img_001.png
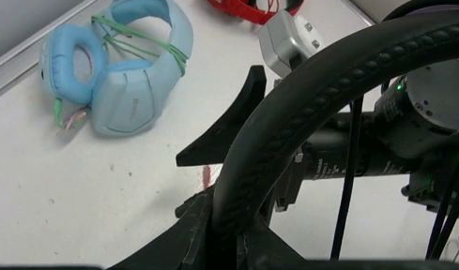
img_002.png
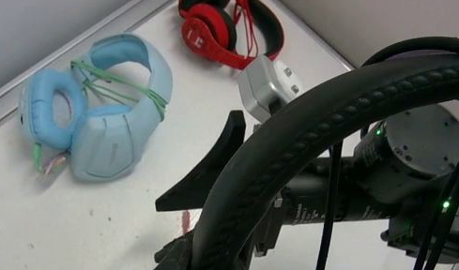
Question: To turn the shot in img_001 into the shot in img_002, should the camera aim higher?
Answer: yes

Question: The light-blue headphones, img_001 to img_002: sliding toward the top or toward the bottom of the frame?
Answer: toward the bottom

